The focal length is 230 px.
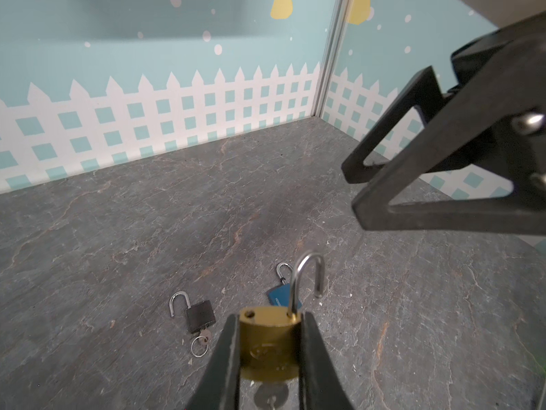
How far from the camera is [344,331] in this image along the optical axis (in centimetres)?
32.3

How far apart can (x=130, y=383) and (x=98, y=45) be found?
512 millimetres

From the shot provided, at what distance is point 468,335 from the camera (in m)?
0.34

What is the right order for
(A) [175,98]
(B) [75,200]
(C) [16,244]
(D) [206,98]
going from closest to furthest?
1. (C) [16,244]
2. (B) [75,200]
3. (A) [175,98]
4. (D) [206,98]

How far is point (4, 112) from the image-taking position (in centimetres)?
38.0

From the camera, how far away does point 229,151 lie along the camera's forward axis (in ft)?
1.95

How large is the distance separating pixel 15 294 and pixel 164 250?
0.18 m

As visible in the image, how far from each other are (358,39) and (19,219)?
2.911 feet

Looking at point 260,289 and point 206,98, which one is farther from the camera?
point 206,98

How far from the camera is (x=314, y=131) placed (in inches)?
29.30

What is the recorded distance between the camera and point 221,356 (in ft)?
0.23

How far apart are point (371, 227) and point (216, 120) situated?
619 mm

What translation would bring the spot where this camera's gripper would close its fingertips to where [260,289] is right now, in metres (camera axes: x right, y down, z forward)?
(-0.016, 0.070, 0.253)

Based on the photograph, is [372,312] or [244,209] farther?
[244,209]

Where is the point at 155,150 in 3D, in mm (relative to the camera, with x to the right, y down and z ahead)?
(-305, -134, 582)

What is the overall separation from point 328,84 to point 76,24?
69.3 cm

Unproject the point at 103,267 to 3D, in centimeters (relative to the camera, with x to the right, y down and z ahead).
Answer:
(-25.5, 8.6, 33.9)

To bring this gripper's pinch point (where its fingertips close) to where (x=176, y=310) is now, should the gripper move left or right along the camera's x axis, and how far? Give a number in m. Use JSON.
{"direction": "left", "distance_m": 0.129}

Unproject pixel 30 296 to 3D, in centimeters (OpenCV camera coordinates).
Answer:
(-32.3, 11.2, 29.8)

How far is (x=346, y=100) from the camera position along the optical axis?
773 mm

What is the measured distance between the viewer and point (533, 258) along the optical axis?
18.41 inches

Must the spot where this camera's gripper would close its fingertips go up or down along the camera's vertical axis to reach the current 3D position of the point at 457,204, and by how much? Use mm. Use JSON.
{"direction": "up", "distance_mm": 48}

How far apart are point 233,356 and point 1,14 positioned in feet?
1.84

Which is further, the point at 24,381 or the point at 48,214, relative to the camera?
the point at 48,214

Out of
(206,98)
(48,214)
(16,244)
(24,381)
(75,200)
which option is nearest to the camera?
(24,381)

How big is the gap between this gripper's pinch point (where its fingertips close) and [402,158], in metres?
0.09

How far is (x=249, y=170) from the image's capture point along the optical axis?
0.55 metres
